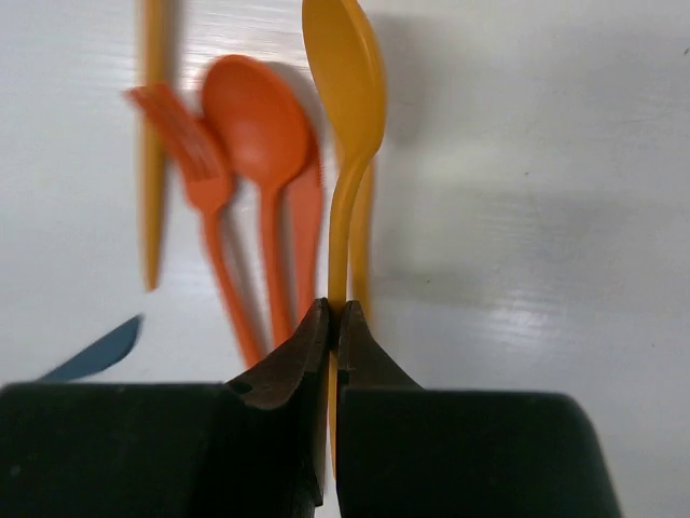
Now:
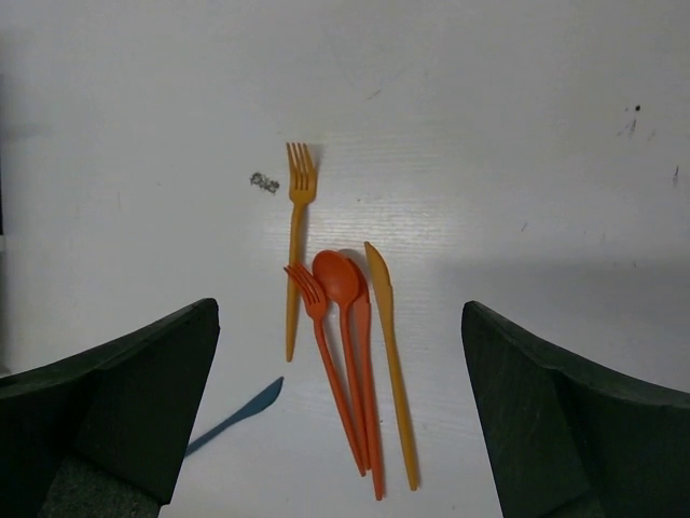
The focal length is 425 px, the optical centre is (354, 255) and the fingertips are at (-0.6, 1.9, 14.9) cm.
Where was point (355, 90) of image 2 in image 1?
out of view
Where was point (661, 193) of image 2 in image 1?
out of view
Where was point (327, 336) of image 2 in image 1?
[230, 248]
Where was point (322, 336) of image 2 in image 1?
[220, 248]
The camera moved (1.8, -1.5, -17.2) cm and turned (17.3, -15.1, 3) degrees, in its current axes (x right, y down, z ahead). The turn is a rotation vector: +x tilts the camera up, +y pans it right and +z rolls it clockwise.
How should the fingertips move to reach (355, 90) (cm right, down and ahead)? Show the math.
Match in image 1: out of view, so can't triangulate
Depth by eye ~ 31.6 cm
Right of the camera = (x - centre x) * depth / focal length = (355 - 354) * 31.6 / 425 = 0.1 cm
Down from the camera = (y - centre y) * depth / focal length = (90 - 255) * 31.6 / 425 = -12.3 cm
From the fingertips = (right, down, depth) - fingertips = (0.1, -12.3, 31.6) - (-0.6, 1.9, 14.9) = (0.7, -14.2, 16.7) cm
Is that point where the fingertips would close? no
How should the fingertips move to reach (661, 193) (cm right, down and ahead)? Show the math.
Match in image 1: out of view, so can't triangulate
Depth by eye ~ 24.6 cm
Right of the camera ~ 18.1 cm
Down from the camera ~ -3.7 cm
From the fingertips = (right, down, depth) - fingertips = (18.1, -3.7, 24.6) - (-0.6, 1.9, 14.9) = (18.7, -5.6, 9.7) cm
Is that point where the fingertips would close? no
